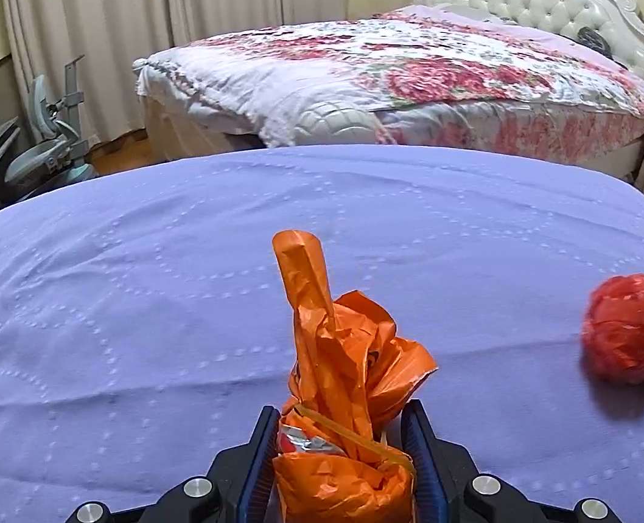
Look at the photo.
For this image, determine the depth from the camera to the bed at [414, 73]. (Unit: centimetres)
52.4 centimetres
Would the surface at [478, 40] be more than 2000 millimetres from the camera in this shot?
No
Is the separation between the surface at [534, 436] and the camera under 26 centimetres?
Yes
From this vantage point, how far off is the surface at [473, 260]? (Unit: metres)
0.187 metres
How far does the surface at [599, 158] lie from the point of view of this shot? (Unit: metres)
0.878 metres
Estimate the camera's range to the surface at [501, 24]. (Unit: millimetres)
1591 millimetres
